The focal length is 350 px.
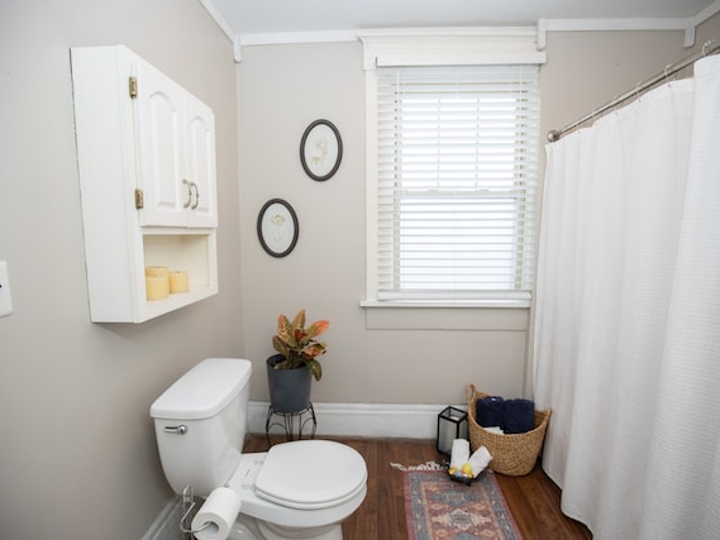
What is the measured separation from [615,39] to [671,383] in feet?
6.34

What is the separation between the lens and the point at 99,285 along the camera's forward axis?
106 cm

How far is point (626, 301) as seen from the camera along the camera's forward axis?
1.30 meters

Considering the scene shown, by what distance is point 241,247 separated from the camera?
2194 mm

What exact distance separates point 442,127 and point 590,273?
1.12m

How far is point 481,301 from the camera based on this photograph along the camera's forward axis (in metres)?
2.11

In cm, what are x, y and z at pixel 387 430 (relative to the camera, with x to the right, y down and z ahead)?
(18, 101, 223)

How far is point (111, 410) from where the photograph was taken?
1176 mm

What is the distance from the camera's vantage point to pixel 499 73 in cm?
200

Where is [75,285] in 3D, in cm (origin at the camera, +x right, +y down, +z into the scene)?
(-81, 4, 103)

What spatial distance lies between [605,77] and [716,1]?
21.8 inches

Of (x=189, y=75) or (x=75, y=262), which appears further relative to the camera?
(x=189, y=75)

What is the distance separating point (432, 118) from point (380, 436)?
6.44ft

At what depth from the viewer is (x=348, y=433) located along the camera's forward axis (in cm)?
225

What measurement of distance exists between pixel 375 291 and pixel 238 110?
1347mm

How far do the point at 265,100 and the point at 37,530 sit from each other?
2050mm

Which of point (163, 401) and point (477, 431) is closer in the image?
point (163, 401)

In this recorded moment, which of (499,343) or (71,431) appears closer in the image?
(71,431)

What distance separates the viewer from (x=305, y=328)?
86.1 inches

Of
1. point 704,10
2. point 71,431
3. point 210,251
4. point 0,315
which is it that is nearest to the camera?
point 0,315

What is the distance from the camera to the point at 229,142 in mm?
2034

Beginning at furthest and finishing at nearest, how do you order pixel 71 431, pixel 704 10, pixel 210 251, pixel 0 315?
pixel 704 10 → pixel 210 251 → pixel 71 431 → pixel 0 315

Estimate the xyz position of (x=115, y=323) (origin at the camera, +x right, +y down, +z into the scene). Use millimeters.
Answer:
(-789, 173, 1171)
